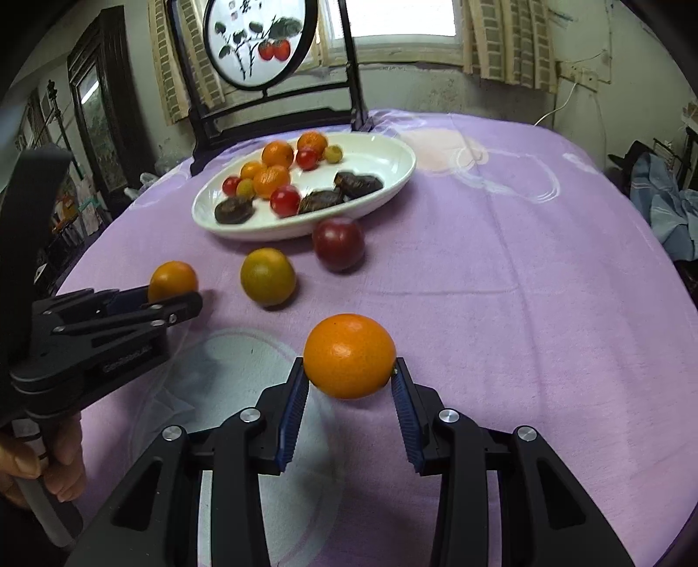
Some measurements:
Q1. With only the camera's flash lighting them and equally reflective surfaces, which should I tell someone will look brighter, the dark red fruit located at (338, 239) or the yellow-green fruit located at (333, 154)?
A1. the dark red fruit

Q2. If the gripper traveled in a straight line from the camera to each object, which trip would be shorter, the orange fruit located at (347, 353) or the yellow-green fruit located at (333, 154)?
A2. the orange fruit

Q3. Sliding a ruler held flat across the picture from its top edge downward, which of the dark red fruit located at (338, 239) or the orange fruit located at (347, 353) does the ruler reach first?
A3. the dark red fruit

